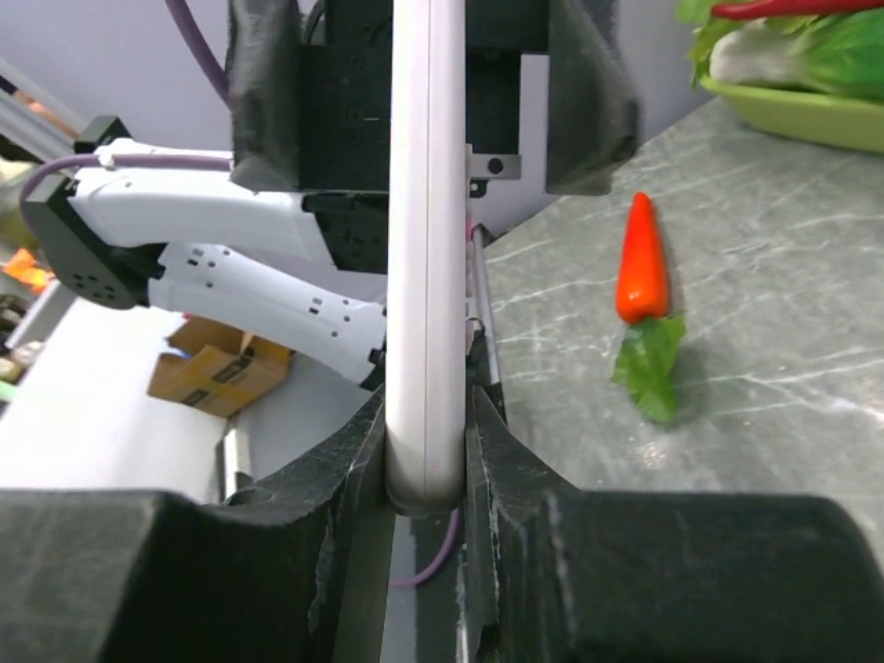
To grasp the orange toy carrot near 640,263, the gripper must open about 40 millimetres.
Comparing how far the orange toy carrot near 640,263 and the remote control near 426,207 are from the camera, the nearer is the remote control.
